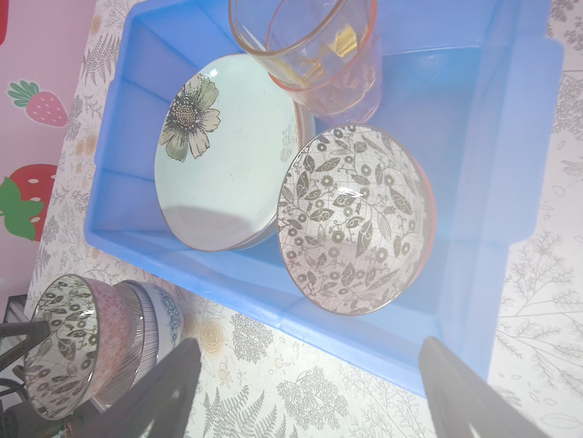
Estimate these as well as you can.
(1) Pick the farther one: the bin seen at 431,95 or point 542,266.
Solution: the bin seen at 431,95
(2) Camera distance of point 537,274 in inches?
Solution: approx. 6.6 in
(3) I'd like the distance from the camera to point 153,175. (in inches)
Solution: approx. 12.7 in
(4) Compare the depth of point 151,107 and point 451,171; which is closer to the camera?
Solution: point 451,171
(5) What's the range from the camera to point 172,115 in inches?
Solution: approx. 12.2 in
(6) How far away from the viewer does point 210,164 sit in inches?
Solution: approx. 11.5 in
